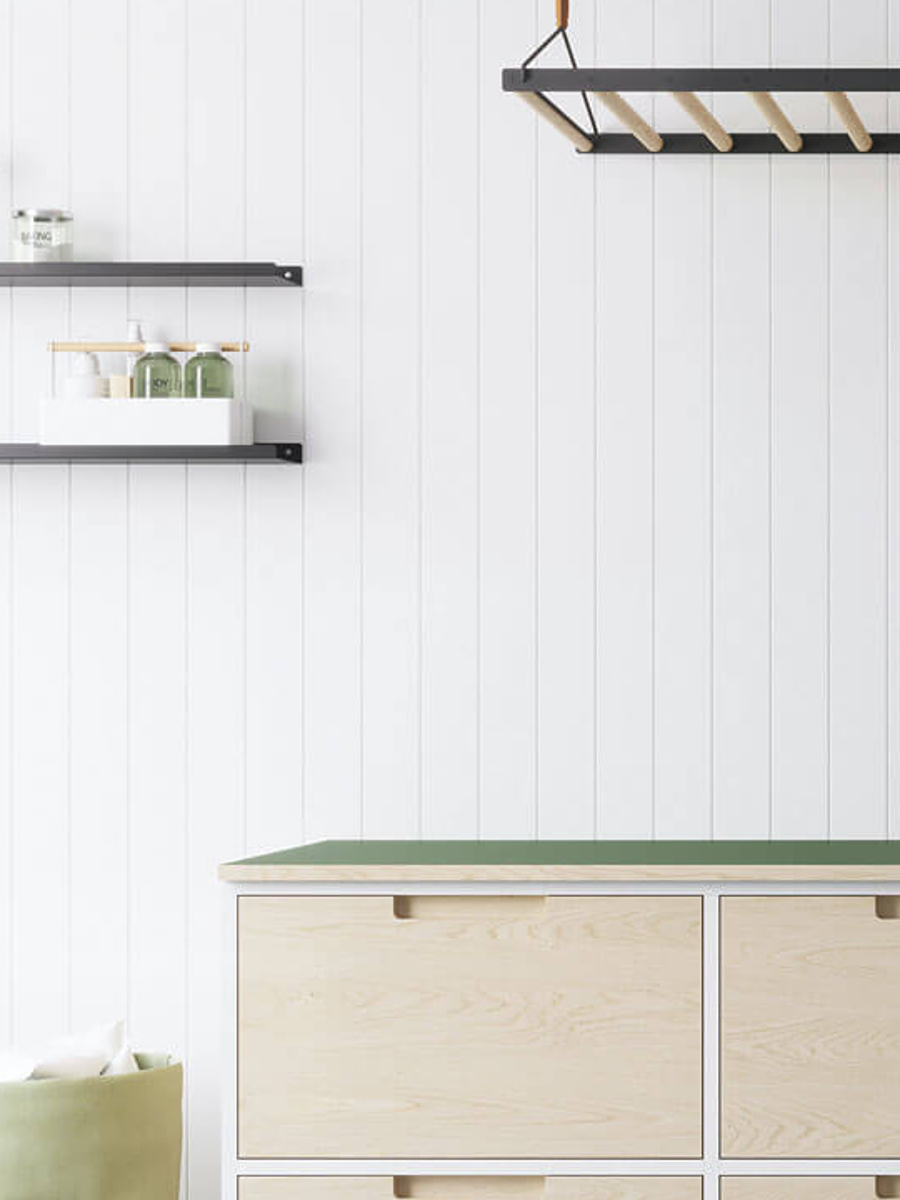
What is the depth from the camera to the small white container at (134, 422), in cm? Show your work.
Edge pixels: (40, 422), (252, 422)
Real size across the line of sight ≈ 32.3 cm
Size in pixels = 252 - 40 = 212 px
Focal length ≈ 1940 px
Distance = focal length * real size / size in pixels = 1940 * 32.3 / 212 = 295.6 cm
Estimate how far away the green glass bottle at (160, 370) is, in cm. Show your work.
Edge pixels: (157, 332), (157, 399)
Real size across the line of sight ≈ 10.3 cm
Size in pixels = 399 - 332 = 67 px
Distance = focal length * real size / size in pixels = 1940 * 10.3 / 67 = 298.2 cm
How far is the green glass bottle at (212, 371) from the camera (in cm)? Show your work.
Edge pixels: (209, 344), (209, 399)
Real size across the line of sight ≈ 8.5 cm
Size in pixels = 399 - 344 = 55 px
Distance = focal length * real size / size in pixels = 1940 * 8.5 / 55 = 299.8 cm
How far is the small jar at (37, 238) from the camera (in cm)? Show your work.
Edge pixels: (10, 236), (74, 235)
Real size across the line of sight ≈ 10.0 cm
Size in pixels = sqrt((74 - 10)^2 + (236 - 235)^2) = 64 px
Distance = focal length * real size / size in pixels = 1940 * 10.0 / 64 = 303.1 cm
